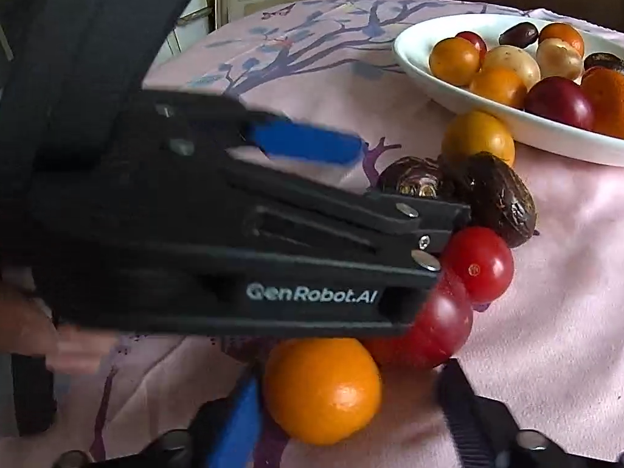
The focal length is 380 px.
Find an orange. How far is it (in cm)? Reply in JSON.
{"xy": [320, 386], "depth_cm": 9.7}
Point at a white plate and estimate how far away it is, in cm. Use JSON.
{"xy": [415, 43], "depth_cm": 26.4}
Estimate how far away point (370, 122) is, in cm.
23.3
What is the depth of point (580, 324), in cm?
13.0
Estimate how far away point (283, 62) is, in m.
0.332
